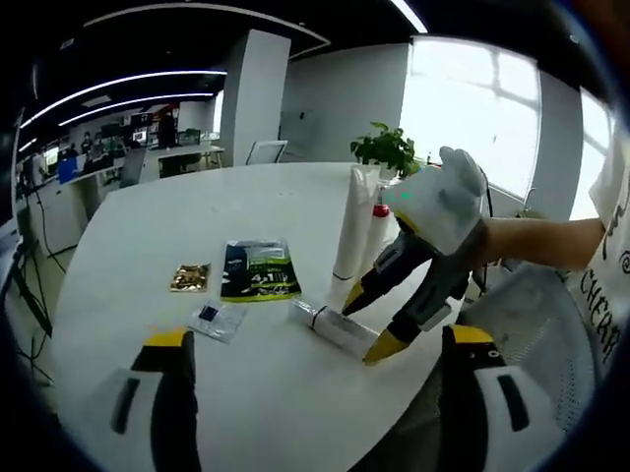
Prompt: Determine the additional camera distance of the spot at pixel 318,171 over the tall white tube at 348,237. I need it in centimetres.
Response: 88.9

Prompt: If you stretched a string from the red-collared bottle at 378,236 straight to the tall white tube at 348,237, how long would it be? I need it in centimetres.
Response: 5.9

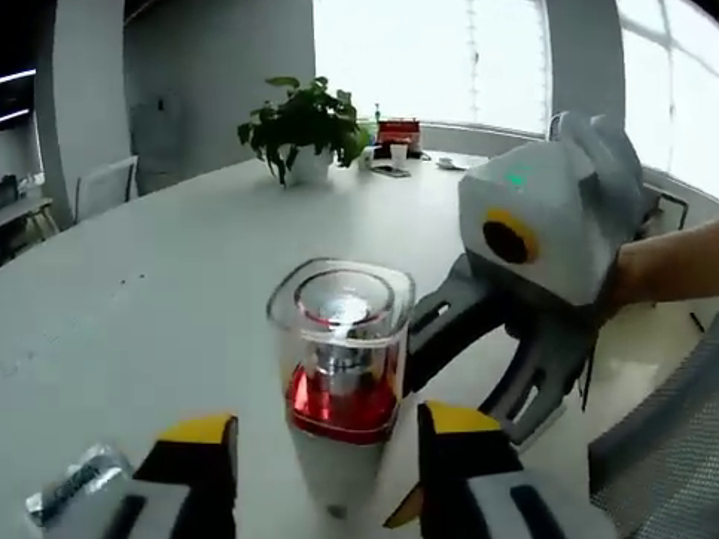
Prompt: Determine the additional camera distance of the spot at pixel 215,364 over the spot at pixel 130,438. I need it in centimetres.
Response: 9.1

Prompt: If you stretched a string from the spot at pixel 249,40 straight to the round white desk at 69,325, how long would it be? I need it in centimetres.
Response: 268.5

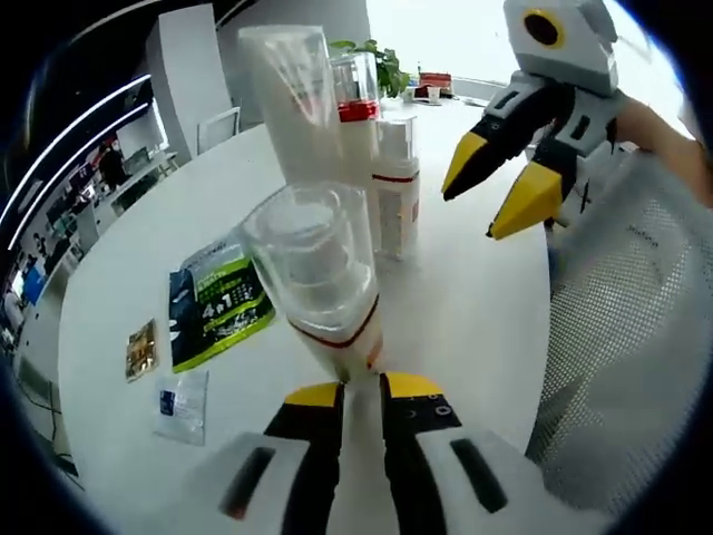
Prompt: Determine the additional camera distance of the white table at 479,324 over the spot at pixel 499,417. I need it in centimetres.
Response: 4.7

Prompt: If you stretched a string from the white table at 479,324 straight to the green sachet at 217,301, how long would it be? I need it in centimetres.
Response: 22.6

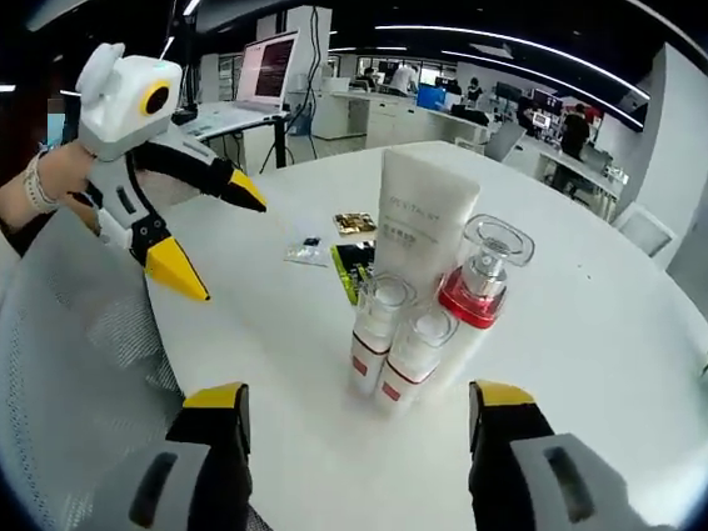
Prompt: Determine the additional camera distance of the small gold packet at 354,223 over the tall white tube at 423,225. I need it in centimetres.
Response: 29.1

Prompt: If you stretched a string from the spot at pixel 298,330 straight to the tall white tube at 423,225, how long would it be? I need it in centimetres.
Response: 18.0

